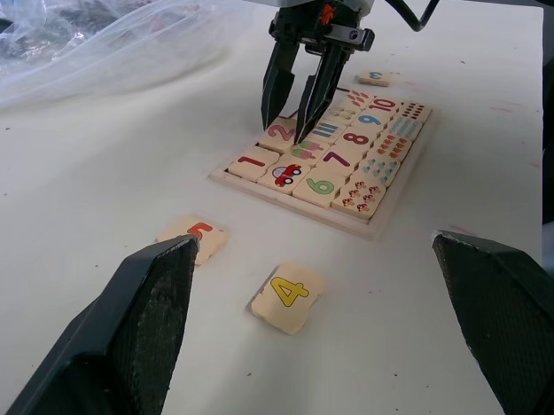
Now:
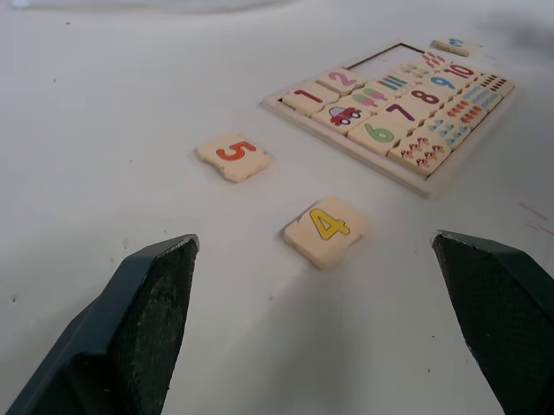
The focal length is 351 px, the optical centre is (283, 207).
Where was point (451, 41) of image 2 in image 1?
[371, 74]
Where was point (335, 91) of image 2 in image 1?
[275, 151]
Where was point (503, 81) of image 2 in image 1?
[421, 107]
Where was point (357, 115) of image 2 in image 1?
[298, 172]
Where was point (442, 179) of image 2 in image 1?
[382, 219]
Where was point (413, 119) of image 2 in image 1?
[348, 164]
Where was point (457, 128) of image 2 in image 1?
[388, 164]
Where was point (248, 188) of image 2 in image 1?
[211, 269]
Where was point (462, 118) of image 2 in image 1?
[391, 153]
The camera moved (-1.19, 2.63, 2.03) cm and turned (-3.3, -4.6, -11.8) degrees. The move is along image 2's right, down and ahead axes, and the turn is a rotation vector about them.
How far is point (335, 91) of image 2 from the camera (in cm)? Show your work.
In image 1: (275, 151)
Lens distortion: small
Without the rotation = (275, 151) rotated by (3.3, 4.6, 11.8) degrees = (317, 132)
Parallax in y = 132 - 91 = 41 px
Pixels from centre = 132 - 207 = -75 px
Depth = (focal length * move down - pixels from centre * move ahead) / parallax = (351 * 2.63 - (-75) * 2.03) / 41 = (923.13 - (-152.25)) / 41 = 1075.38 / 41 = 26.2 cm
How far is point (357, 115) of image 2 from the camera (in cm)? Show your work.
In image 1: (298, 172)
Lens distortion: small
Without the rotation = (298, 172) rotated by (3.3, 4.6, 11.8) degrees = (335, 158)
Parallax in y = 158 - 115 = 43 px
Pixels from centre = 158 - 207 = -49 px
Depth = (focal length * move down - pixels from centre * move ahead) / parallax = (351 * 2.63 - (-49) * 2.03) / 43 = (923.13 - (-99.47)) / 43 = 1022.6 / 43 = 23.8 cm
